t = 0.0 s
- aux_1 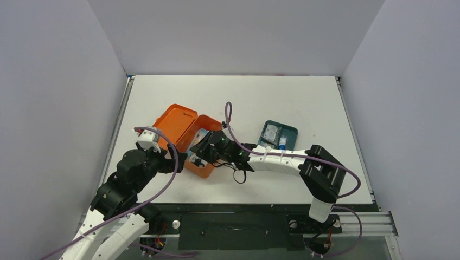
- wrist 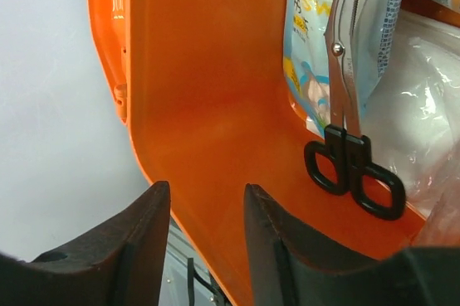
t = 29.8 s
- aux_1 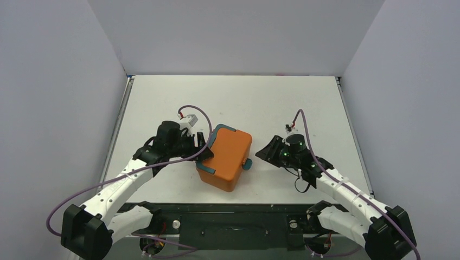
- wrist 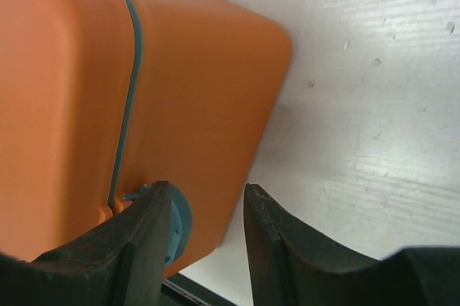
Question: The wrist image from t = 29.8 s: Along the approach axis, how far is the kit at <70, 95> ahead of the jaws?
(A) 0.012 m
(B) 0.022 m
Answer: (B)

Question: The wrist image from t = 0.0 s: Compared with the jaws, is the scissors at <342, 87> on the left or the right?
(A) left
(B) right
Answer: (B)

